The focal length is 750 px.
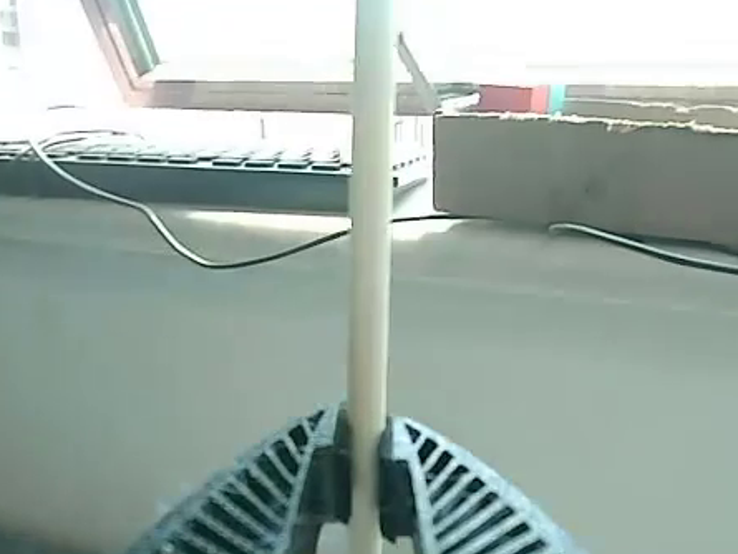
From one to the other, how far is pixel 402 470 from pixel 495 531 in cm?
2.4

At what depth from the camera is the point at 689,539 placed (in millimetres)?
395

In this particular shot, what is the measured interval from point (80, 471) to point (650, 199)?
0.458 m

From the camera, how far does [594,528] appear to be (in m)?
0.415

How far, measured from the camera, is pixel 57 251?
510 mm

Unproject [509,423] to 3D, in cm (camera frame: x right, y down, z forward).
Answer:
(8.0, 8.3, 41.7)

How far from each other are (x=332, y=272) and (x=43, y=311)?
0.769ft

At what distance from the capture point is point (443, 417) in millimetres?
432

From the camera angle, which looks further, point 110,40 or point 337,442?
point 110,40

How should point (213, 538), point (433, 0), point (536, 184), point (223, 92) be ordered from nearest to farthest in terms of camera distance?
point (213, 538) → point (536, 184) → point (433, 0) → point (223, 92)

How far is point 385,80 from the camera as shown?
0.114m

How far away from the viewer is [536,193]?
13.41 inches

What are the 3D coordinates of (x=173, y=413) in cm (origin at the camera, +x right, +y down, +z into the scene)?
(-13.3, 9.3, 51.7)

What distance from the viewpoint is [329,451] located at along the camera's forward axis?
4.68 inches

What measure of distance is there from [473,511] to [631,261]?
249 millimetres

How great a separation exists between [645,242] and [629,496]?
6.13 inches

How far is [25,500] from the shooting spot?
60.5cm

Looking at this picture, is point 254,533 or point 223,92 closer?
point 254,533

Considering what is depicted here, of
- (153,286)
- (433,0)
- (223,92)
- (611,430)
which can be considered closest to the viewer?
(611,430)

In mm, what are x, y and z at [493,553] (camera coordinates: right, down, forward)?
(16, 35, 93)

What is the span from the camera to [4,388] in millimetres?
580

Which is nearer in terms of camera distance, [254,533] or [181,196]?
[254,533]

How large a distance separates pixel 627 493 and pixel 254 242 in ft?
0.795
